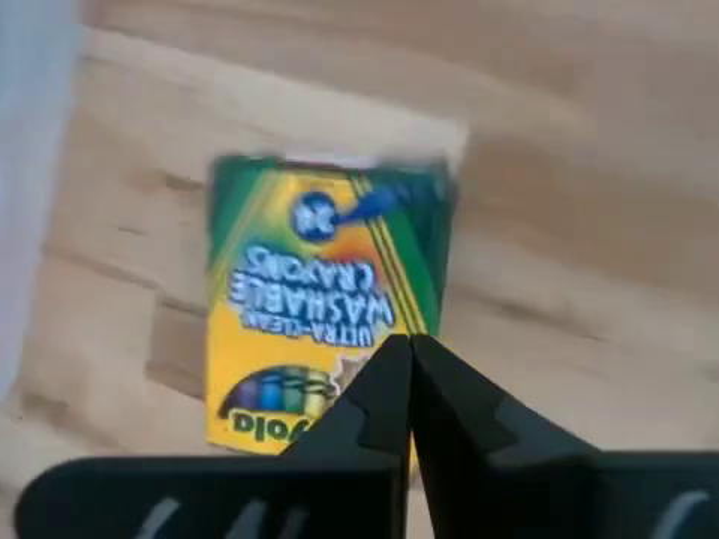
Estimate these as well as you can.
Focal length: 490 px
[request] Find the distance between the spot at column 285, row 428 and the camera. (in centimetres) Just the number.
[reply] 16.1
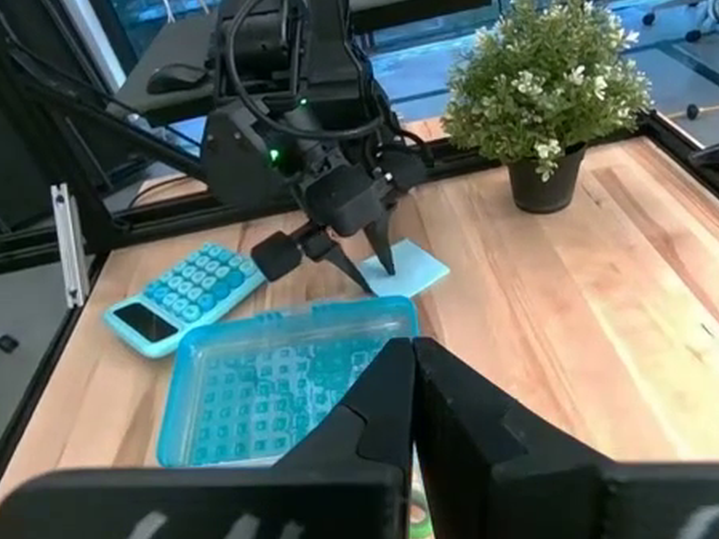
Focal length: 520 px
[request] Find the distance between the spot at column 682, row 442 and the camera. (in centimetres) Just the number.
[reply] 35.2
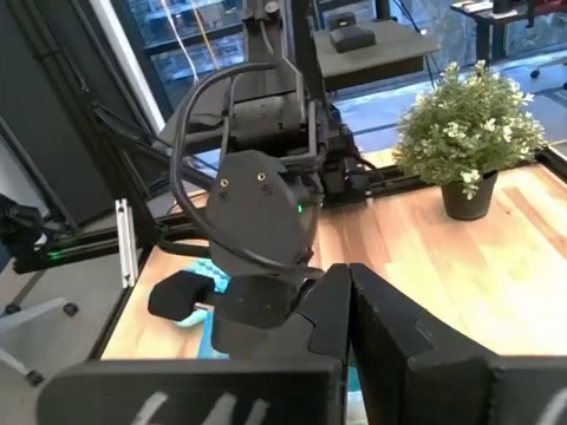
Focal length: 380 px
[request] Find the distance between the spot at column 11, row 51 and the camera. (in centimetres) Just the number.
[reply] 255.1
